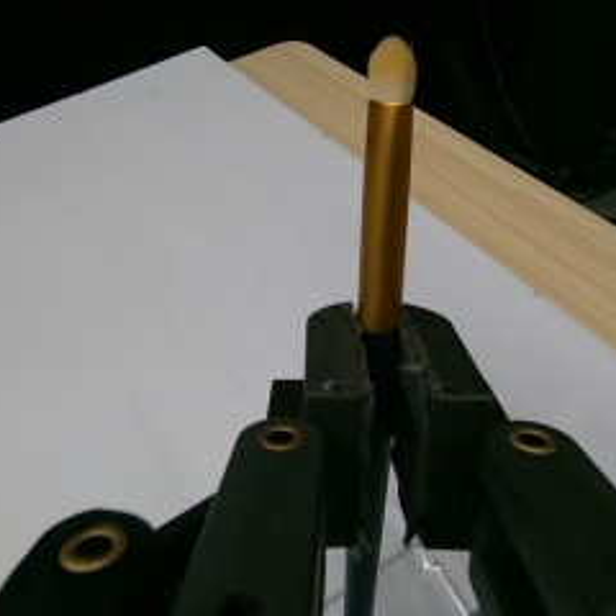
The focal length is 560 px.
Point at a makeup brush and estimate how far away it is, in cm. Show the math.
Position in the image: (391, 62)
Endpoints: (380, 332), (393, 38)
Apparent size = √((393 - 380)² + (332 - 38)²) = 294 px
Physical size ≈ 4.6 cm
Depth = focal length × physical size / apparent size = 560 × 4.6 / 294 = 8.8 cm
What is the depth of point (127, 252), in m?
0.35
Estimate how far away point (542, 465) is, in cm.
6.4
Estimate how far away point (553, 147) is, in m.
1.30
